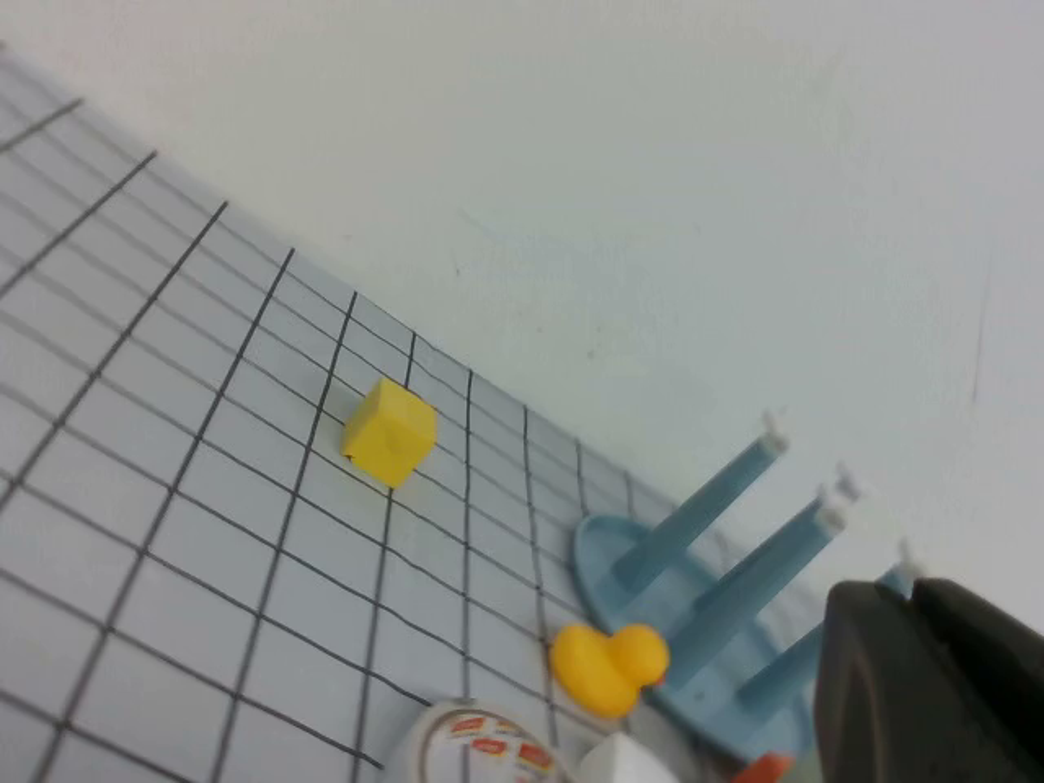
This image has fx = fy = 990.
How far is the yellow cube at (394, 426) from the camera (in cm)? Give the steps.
Physical span ≈ 4.9 cm
Edges: (363, 470), (416, 396)
Span in the image = √((416 - 363)² + (470 - 396)²) = 91 px
Depth = focal length · physical span / span in the image = 990 · 4.9 / 91 = 53.3 cm
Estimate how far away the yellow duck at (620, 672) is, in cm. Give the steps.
Physical span ≈ 5.3 cm
Edges: (555, 672), (664, 672)
Span in the image = 664 - 555 = 109 px
Depth = focal length · physical span / span in the image = 990 · 5.3 / 109 = 48.1 cm
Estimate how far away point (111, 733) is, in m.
0.310
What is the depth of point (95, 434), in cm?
40.3
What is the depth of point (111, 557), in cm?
36.2
